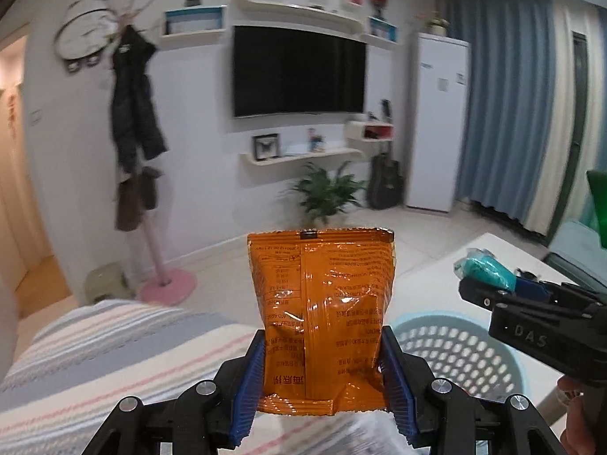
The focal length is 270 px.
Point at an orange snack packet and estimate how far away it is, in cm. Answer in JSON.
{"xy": [323, 315], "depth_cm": 10.6}
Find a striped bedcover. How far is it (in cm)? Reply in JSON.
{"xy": [104, 373], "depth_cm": 22.4}
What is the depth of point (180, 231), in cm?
158.5
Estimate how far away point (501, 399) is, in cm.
34.4
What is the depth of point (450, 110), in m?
1.892
